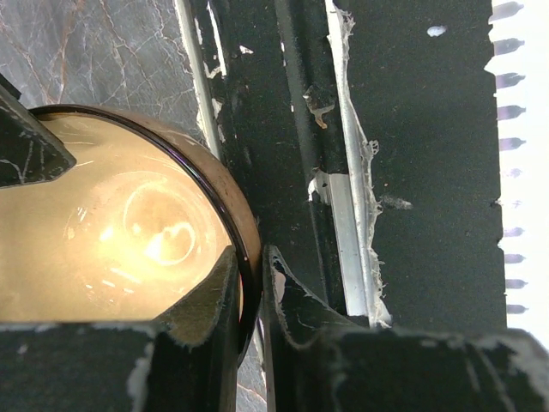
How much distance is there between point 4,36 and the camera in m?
0.205

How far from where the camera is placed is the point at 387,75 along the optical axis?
0.454 ft

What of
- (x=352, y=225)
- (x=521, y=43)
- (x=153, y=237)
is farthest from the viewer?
(x=153, y=237)

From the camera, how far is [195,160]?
4.79 inches

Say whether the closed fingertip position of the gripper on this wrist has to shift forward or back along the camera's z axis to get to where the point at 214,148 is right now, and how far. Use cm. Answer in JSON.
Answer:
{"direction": "forward", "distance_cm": 2.9}

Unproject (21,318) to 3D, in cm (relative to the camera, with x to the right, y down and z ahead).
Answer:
(-11.8, 5.2, 16.5)

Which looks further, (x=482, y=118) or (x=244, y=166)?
(x=244, y=166)

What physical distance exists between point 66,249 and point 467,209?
7.15 inches

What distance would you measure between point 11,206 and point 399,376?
0.586 ft

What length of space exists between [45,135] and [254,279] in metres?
0.087

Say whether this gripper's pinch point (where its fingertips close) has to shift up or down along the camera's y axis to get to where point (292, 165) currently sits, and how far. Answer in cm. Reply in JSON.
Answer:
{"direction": "up", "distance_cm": 3.7}

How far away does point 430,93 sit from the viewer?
13.5 cm

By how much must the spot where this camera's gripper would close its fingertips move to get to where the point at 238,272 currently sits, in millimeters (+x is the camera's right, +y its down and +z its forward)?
(-2, 1, -37)

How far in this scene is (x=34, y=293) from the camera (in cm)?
17.1

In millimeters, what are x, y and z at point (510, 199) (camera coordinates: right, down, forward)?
(85, -2, 137)

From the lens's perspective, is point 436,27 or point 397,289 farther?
point 397,289

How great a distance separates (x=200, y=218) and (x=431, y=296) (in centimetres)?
10.7

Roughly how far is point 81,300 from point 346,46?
17.0 cm

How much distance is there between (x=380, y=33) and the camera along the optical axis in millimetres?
135

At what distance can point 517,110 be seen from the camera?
0.129 m

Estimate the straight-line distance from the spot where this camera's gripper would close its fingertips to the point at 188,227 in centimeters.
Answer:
4.6

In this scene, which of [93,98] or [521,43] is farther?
[93,98]

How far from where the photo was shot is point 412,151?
5.65 inches

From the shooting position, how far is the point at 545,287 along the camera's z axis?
0.142 m

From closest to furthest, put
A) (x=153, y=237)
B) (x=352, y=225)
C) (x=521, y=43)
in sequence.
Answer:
(x=521, y=43), (x=352, y=225), (x=153, y=237)

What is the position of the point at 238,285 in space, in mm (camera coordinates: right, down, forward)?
(-10, 21, 99)

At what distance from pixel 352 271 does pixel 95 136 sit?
0.124 meters
